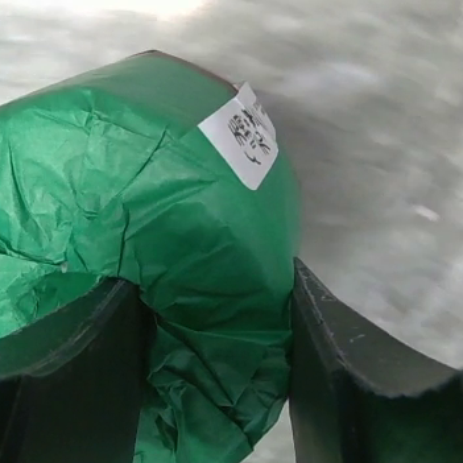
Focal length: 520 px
Is the green-wrapped paper towel roll seen at <140, 170> left or right of the robot hand?
Answer:
left
